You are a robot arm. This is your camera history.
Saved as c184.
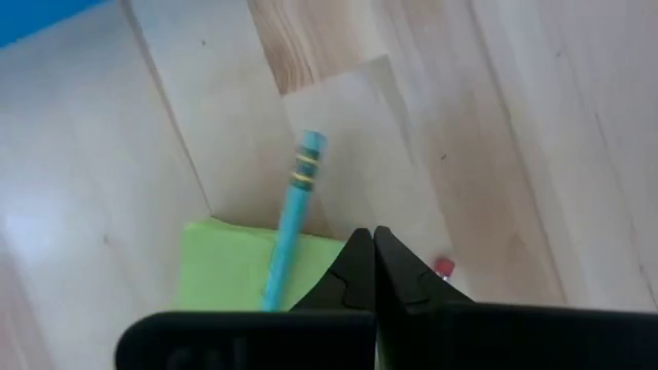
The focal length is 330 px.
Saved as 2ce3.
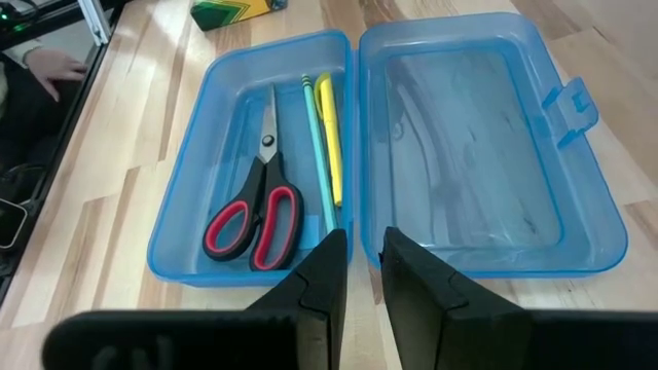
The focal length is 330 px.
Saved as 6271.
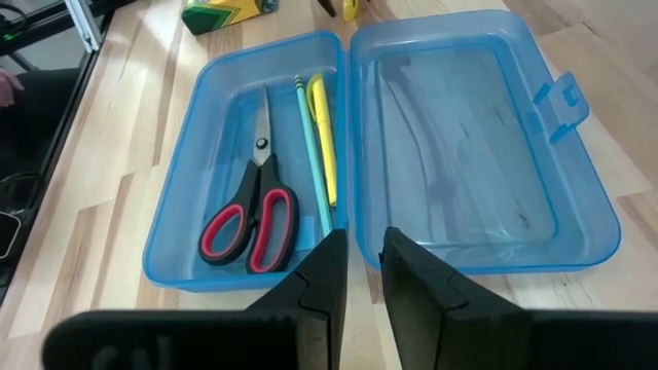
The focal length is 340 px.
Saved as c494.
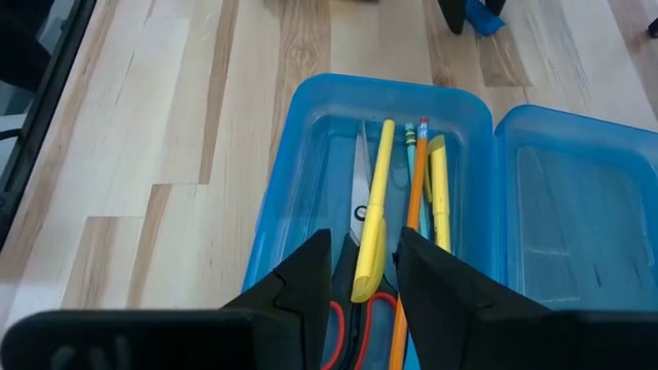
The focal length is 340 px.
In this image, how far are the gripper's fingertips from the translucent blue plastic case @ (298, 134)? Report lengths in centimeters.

15.6 cm

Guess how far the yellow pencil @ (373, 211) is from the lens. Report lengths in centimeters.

22.2 cm

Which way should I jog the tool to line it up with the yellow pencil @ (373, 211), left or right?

right

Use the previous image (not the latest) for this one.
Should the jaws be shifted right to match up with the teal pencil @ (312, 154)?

nope

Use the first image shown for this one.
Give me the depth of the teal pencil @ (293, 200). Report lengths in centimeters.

12.8 cm

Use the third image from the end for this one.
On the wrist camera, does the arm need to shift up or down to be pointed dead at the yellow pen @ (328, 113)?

up

